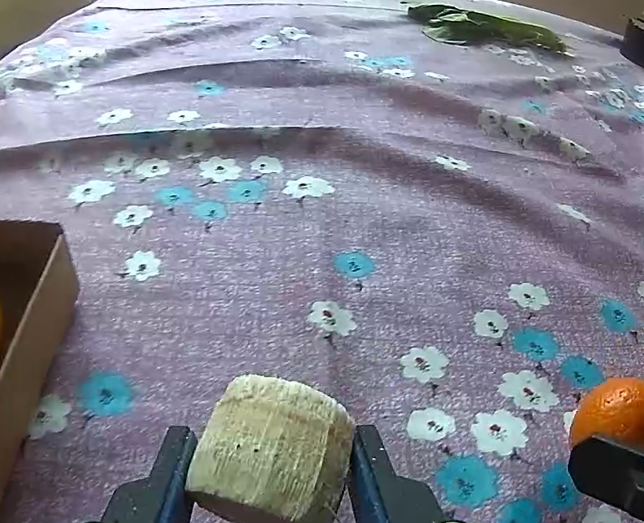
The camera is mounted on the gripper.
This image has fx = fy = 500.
- Estimate how far the spot at (123, 100) lies from the pale ridged chunk at (269, 459) in the physical scene. I need it in millimeters. Roughly is fine. Return JSON.
- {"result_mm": 347}
- Determine whether the cardboard box at (29, 330) is positioned at a distance of less than 240 millimetres from the camera. Return JSON.
- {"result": true}
- What is the depth separation between the spot at (296, 326) and the spot at (136, 55), the farther of the two in millimeters? Roughly is fine. Return JSON.
- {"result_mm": 205}
- Along the camera's optical axis, how much farther is the spot at (236, 369) than the pale ridged chunk at (269, 459) in millimeters? Roughly is fine. Return JSON.
- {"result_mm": 103}
- Give the 3D distance separating the cardboard box at (29, 330) and the spot at (136, 55). I need it in millimeters. Roughly is fine. Return JSON.
- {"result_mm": 345}
- distance camera the spot at (148, 327)
I need it in millimeters. Roughly is fine. Return JSON.
- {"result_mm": 209}
- What depth would a depth sensor at the camera report for the spot at (284, 471) in millimeters? Roughly is fine. Return JSON.
- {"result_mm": 93}
